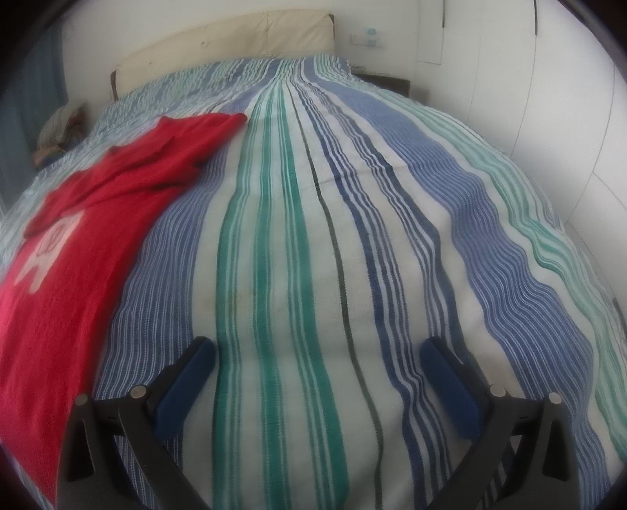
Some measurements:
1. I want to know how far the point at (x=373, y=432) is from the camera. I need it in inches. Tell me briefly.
In this image, the depth of the point at (x=373, y=432) is roughly 2.8 in.
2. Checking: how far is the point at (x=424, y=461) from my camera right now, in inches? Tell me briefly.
From the lens, the point at (x=424, y=461) is about 2.4 in away.
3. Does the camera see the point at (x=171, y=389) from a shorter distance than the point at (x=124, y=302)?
Yep
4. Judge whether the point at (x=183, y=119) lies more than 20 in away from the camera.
Nope
